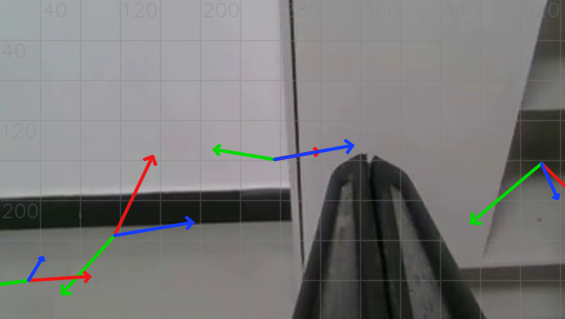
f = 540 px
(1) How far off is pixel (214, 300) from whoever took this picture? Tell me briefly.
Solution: The depth is 81.9 cm.
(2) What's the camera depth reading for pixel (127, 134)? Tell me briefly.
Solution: Depth: 84.6 cm.
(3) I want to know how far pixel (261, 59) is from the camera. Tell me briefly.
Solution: Roughly 77.7 cm from the viewpoint.
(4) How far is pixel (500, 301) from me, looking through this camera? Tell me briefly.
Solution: 77.3 cm or so.
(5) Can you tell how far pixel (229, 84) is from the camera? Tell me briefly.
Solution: 79.8 cm, roughly.
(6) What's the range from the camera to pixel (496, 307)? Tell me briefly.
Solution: About 76.9 cm.
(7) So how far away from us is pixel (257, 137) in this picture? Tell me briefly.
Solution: Estimated at 84.4 cm.
